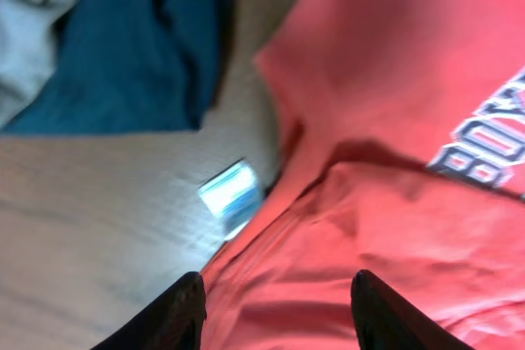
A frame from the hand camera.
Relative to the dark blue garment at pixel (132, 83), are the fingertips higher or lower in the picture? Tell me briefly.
In the picture, the fingertips appear lower than the dark blue garment at pixel (132, 83).
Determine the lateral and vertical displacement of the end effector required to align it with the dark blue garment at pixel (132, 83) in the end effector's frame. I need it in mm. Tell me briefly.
Move 66 millimeters left and 47 millimeters up.
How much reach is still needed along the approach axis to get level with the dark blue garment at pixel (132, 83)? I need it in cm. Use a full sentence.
The axial distance from the jaws to the dark blue garment at pixel (132, 83) is 7.7 centimeters.
